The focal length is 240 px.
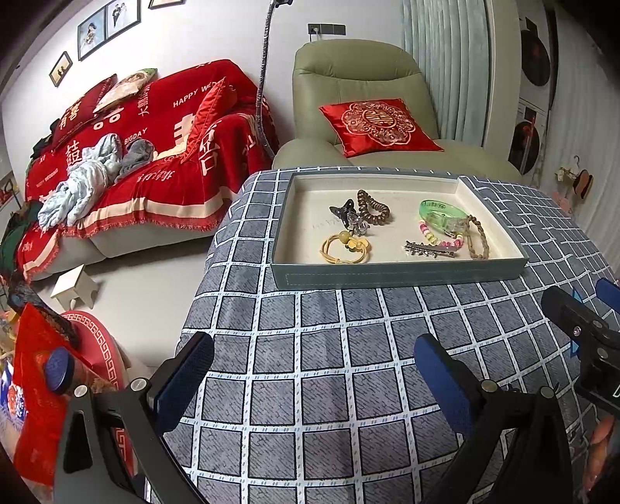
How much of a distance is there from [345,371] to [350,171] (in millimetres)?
296

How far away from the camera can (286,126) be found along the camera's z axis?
4.580ft

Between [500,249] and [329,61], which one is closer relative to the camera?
[500,249]

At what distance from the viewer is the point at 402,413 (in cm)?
14.0

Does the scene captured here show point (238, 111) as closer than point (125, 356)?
No

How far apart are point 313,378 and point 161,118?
160.3 centimetres

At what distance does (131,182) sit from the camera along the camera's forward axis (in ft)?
2.662

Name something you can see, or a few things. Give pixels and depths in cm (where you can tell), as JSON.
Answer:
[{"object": "brown braided bracelet", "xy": [479, 239]}, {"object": "yellow hair tie", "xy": [345, 248]}, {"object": "brown coil hair tie", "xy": [373, 207]}, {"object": "green bangle", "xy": [442, 215]}, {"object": "grey-green tray", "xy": [395, 273], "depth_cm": 21.1}, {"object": "red sofa", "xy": [169, 135], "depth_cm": 108.5}]

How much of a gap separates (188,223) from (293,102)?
79.9 cm

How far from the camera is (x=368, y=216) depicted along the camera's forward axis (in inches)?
11.46

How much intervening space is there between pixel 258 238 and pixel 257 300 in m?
0.094

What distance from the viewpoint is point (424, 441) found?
121mm

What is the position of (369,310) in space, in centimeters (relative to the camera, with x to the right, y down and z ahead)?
(5.1, 4.1, 20.9)

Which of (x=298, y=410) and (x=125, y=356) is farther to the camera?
(x=125, y=356)

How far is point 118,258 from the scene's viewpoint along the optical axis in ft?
3.870

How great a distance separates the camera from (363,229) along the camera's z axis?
0.277 meters

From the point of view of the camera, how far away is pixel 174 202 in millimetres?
814

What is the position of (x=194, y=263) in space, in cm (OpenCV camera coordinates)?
(-59.7, -0.9, 110.6)
